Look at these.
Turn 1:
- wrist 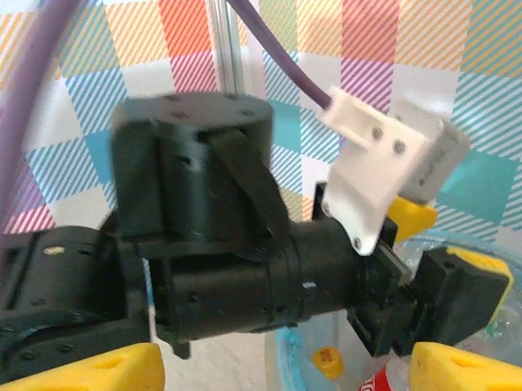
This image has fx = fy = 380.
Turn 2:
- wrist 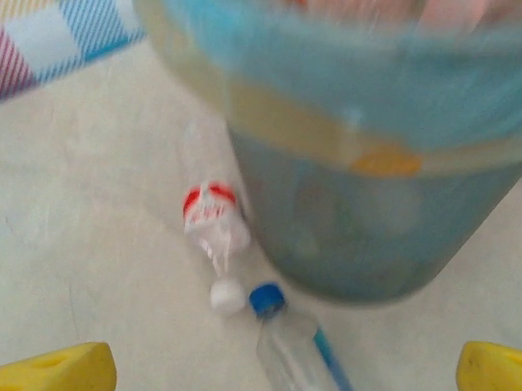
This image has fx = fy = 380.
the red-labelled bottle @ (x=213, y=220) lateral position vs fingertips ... Left by 0.07 metres.
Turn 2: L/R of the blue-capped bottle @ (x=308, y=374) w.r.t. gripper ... Right.
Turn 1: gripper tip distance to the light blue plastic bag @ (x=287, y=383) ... 0.20 metres.
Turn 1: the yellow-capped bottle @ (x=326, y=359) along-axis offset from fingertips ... 0.22 metres.
